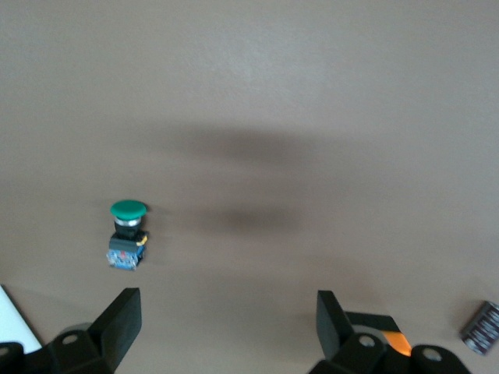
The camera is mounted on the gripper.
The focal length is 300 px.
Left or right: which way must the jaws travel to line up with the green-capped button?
left
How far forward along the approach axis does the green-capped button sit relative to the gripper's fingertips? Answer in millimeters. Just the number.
182
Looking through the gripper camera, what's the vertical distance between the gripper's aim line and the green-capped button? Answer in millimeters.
14 up
